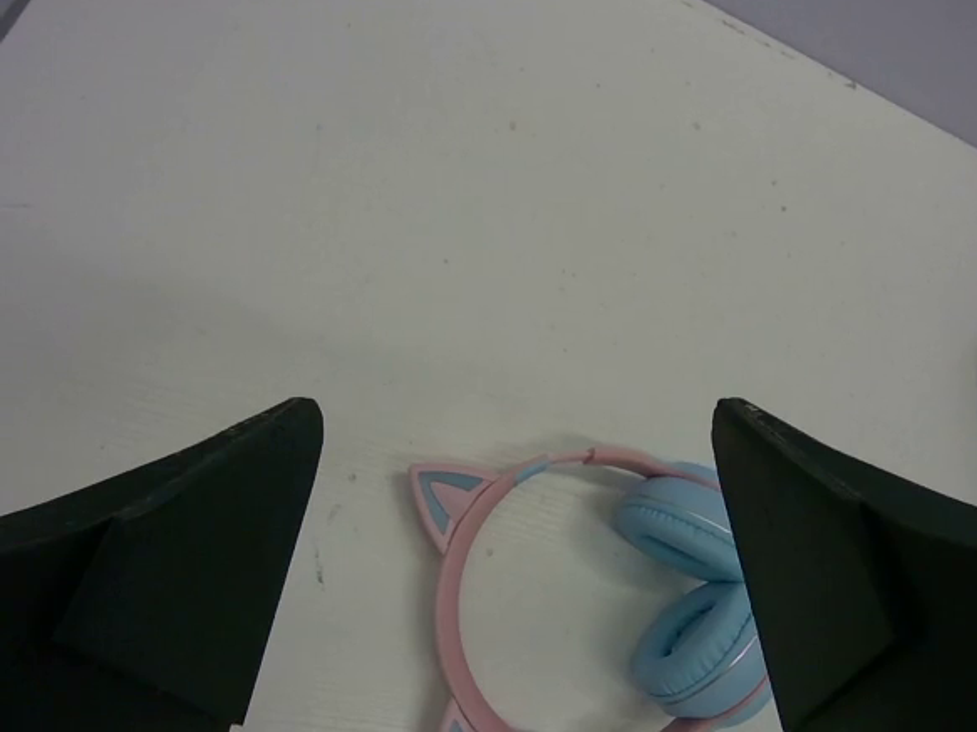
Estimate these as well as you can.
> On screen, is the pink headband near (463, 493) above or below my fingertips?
The pink headband near (463, 493) appears below the fingertips in the photo.
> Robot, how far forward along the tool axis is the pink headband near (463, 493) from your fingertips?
That'd be 8.9 cm.
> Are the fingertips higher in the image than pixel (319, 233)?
No.
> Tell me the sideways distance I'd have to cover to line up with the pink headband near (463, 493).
Just about 3.9 cm left.
